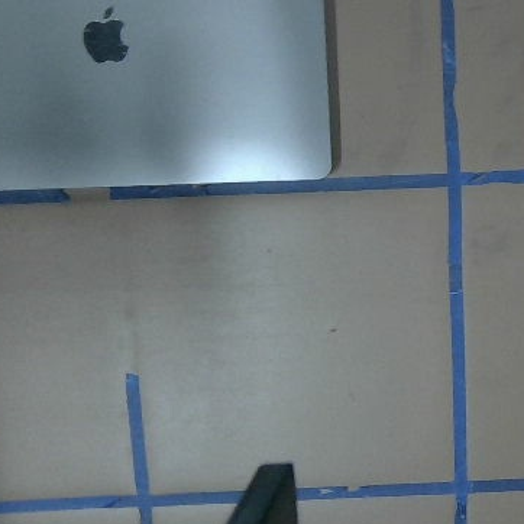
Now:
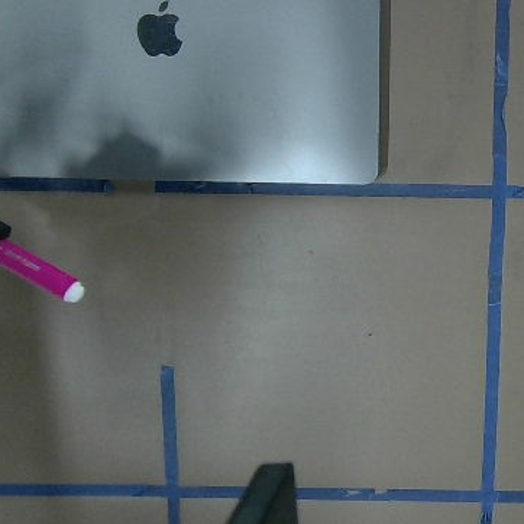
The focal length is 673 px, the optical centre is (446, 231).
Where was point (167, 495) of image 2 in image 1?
[138, 505]
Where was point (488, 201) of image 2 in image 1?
[444, 190]
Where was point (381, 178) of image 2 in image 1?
[335, 172]
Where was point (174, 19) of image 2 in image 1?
[119, 25]
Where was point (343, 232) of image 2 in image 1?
[300, 228]
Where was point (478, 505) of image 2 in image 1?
[452, 497]
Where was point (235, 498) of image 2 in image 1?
[209, 504]
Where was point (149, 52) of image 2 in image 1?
[96, 59]
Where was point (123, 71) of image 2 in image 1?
[70, 79]
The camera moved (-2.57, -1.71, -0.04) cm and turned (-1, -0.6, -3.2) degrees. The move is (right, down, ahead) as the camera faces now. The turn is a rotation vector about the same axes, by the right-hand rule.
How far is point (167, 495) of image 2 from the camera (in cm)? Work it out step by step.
Match in image 1: (138, 505)
Lens distortion: small
With the camera's turn undone = (138, 505) rotated by (1, 0.6, 3.2) degrees = (134, 473)
Shift in x = 134 − 167 = -33 px
Pixels from centre = 134 − 446 = -312 px
Depth = (focal length × move right − pixels from centre × move ahead) ÷ shift = (673 × (-2.57) − (-312) × (-0.04)) ÷ (-33) = (-1729.61 − 12.48) ÷ (-33) = -1742.09 ÷ (-33) = 52.8 cm
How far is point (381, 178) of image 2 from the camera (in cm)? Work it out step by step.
Match in image 1: (335, 172)
Lens distortion: small
With the camera's turn undone = (335, 172) rotated by (1, 0.6, 3.2) degrees = (346, 154)
Shift in x = 346 − 381 = -35 px
Pixels from centre = 346 − 446 = -100 px
Depth = (focal length × move right − pixels from centre × move ahead) ÷ shift = (673 × (-2.57) − (-100) × (-0.04)) ÷ (-35) = (-1729.61 − 4) ÷ (-35) = -1733.61 ÷ (-35) = 49.5 cm
